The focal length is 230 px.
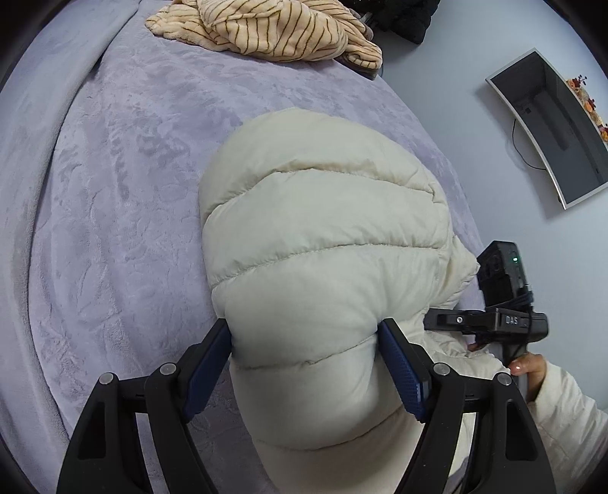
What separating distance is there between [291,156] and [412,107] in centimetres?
150.0

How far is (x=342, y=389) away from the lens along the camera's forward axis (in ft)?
0.306

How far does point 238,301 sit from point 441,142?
1.414 metres

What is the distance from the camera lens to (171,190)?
0.159 meters

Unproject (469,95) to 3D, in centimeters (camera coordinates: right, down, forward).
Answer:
(89.7, -90.1, 80.9)

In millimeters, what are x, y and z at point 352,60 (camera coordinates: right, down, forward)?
(120, -505, 430)

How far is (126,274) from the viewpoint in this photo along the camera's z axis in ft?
0.431

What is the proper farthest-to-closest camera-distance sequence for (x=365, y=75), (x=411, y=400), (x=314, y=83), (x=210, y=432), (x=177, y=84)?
(x=365, y=75) > (x=314, y=83) > (x=177, y=84) > (x=210, y=432) > (x=411, y=400)

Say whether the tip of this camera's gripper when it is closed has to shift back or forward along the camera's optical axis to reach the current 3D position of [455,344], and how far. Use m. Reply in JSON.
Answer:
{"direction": "forward", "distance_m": 0.045}

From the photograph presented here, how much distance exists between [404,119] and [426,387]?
1.729 ft

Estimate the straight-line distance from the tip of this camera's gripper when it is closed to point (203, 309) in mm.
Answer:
77

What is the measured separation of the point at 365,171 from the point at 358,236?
0.145 ft

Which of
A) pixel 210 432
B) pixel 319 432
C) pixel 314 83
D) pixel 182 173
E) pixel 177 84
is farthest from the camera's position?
pixel 314 83

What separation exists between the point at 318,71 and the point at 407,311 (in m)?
0.466

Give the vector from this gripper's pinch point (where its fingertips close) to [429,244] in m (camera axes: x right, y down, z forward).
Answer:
(0.078, -0.044, 0.003)

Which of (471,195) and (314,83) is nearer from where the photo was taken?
(314,83)

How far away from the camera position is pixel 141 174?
149 millimetres

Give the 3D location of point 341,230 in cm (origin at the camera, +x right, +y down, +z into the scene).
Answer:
(1.6, -1.3, 10.7)

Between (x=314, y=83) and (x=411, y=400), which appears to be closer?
(x=411, y=400)

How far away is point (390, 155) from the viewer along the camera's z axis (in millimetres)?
136

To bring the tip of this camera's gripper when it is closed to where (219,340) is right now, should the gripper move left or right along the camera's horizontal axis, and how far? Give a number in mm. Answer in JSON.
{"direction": "left", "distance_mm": 38}

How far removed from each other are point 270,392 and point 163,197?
6.16 inches

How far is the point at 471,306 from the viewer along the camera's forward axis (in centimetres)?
32.5

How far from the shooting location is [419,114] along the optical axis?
1.104m

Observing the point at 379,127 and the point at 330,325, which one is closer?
the point at 330,325

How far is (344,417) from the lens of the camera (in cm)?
9.1

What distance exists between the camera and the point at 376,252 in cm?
11.3
